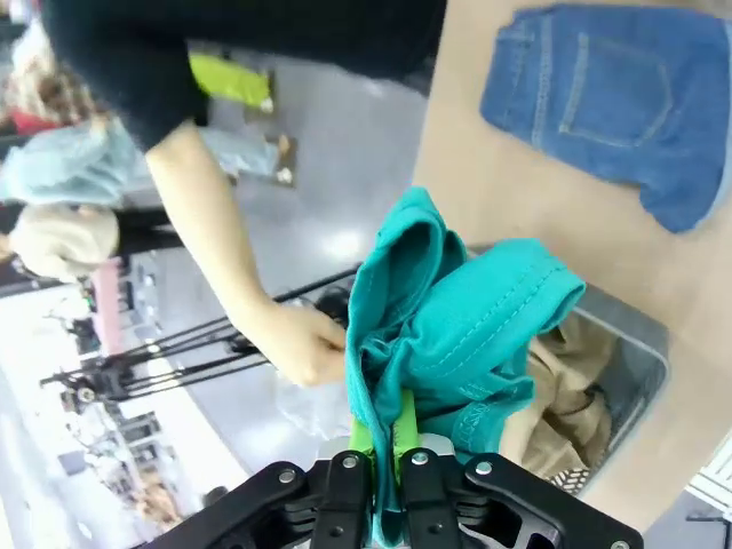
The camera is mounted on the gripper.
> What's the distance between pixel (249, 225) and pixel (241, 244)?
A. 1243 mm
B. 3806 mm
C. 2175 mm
C.
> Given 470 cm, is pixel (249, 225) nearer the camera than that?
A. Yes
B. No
A.
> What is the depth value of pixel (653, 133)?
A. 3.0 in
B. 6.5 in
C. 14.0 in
C.
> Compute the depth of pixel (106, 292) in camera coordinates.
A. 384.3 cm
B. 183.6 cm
A.
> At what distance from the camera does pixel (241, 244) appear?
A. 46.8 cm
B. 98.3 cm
A.
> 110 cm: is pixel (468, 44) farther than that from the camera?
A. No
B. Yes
A.
